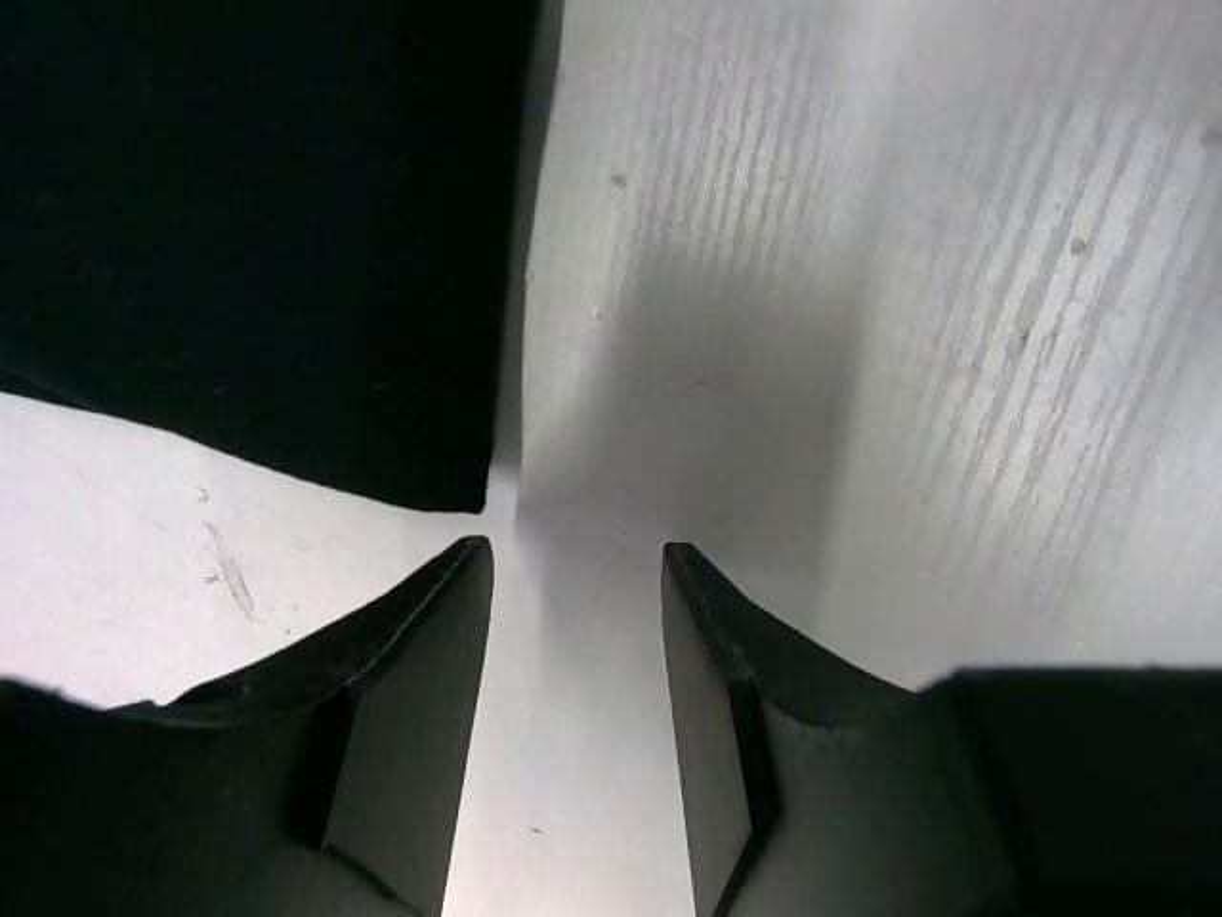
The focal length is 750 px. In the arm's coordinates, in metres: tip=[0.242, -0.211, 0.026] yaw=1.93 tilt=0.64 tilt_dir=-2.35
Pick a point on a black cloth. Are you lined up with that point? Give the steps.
Black cloth: at (256, 191)
Spot straight below the gripper: (593, 535)
Gap right in the image ≈ -0.067 m
Gap up in the image ≈ 0.069 m
Image right, in the arm's axes = (cos(yaw), sin(yaw)) = (cos(1.93), sin(1.93)) = (-0.352, 0.936)
Image up, in the arm's axes = (-sin(yaw), cos(yaw)) = (-0.936, -0.352)
Move = gap right · image right + gap up · image up = -0.067 · (-0.352, 0.936) + 0.069 · (-0.936, -0.352) = (-0.041, -0.087) m
New position = tip + move = (0.242, -0.211) + (-0.041, -0.087) = (0.201, -0.298) m
Distance to move = √((-0.041)² + (-0.087)²) = 0.096 m
Lined up (within 0.02 m)? 0.096 ≥ 0.02, so no
